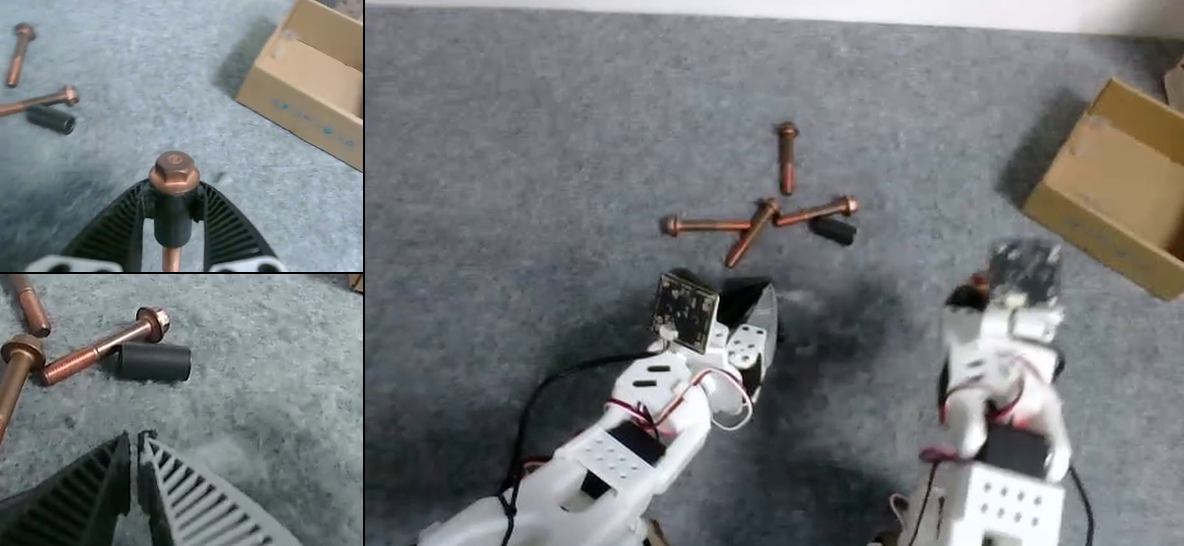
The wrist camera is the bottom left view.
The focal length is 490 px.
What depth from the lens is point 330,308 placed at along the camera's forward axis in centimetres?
32.2

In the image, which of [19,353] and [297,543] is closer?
[297,543]

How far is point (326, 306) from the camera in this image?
1.057 ft

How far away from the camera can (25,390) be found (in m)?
0.220

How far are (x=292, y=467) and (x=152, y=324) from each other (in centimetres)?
9.9

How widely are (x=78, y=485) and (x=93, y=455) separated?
0.013 m

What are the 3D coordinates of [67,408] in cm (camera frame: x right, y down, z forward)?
(-5.1, -0.1, 21.8)

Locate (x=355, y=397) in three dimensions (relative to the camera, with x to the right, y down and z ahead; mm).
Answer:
(92, -7, 266)

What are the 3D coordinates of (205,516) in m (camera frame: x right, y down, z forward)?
(0.005, 0.021, 0.100)

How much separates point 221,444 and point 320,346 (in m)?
0.107

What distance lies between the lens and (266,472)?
219 mm

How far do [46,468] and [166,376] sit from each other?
2.90 inches

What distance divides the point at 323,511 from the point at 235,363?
9.0 cm

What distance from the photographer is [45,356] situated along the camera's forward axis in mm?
223

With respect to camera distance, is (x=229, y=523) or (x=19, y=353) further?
(x=19, y=353)

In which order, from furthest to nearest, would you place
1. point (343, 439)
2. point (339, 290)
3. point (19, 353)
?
point (339, 290), point (343, 439), point (19, 353)

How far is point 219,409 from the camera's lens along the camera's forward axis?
23.8 cm

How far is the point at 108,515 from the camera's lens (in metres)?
0.113

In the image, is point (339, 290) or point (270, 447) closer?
point (270, 447)

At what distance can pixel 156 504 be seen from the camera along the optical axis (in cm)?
10.9

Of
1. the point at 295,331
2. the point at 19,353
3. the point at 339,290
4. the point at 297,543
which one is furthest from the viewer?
the point at 339,290

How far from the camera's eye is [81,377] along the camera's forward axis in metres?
0.233
